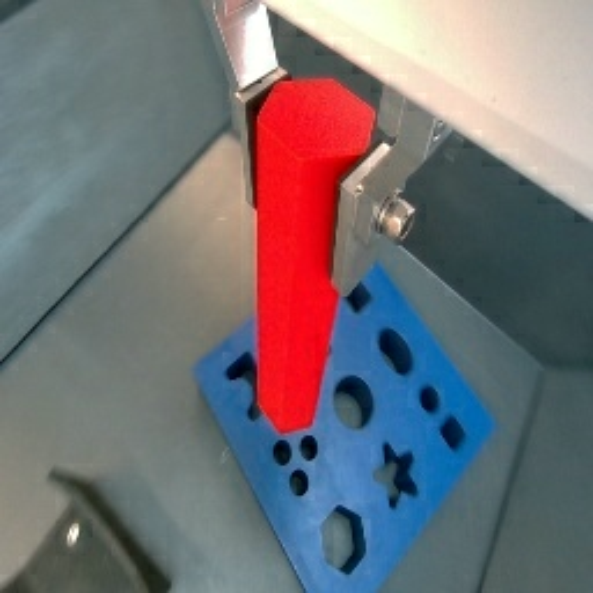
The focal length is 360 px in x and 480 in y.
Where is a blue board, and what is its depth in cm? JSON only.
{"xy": [397, 427], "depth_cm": 36.9}
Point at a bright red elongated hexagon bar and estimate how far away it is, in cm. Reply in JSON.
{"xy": [306, 133], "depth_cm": 11.8}
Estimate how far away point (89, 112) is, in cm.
44.2
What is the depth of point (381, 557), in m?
0.327
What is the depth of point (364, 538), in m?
0.332
